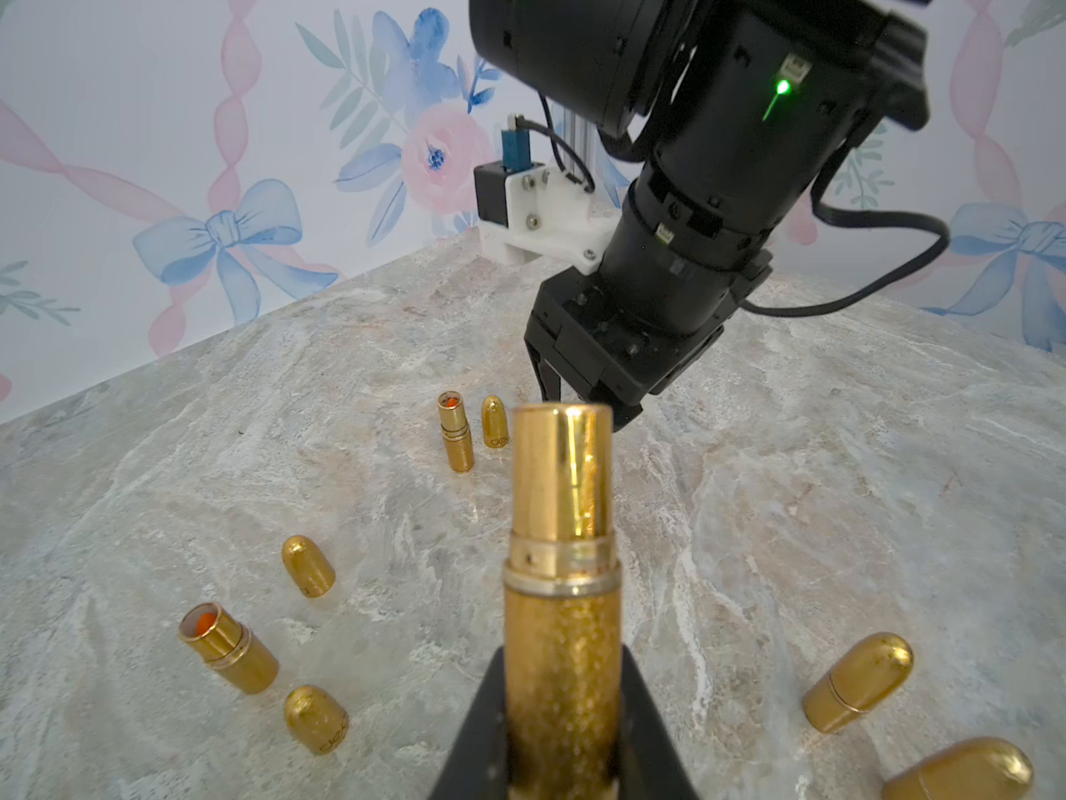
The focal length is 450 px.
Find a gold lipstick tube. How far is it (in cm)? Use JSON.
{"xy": [560, 567], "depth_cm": 6.7}
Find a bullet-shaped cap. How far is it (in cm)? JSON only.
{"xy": [313, 713], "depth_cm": 19.7}
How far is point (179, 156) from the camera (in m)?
0.40
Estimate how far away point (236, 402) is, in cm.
38.3
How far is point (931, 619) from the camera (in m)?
0.26
